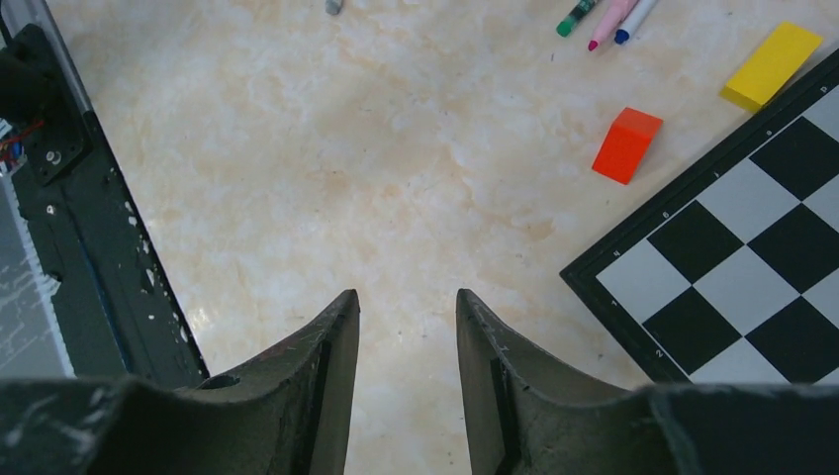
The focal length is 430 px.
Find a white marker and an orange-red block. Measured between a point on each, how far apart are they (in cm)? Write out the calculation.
White marker: at (624, 32), depth ~ 28.4 cm
Orange-red block: at (630, 136), depth ~ 25.9 cm
Difference across the image ~ 7.7 cm
Depth difference = 28.4 - 25.9 = 2.5 cm
Total distance = sqrt(difference across the image**2 + depth difference**2) = sqrt(7.7**2 + 2.5**2) = 8.1 cm
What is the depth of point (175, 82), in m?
0.411
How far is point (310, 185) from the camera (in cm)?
34.7
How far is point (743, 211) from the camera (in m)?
0.236
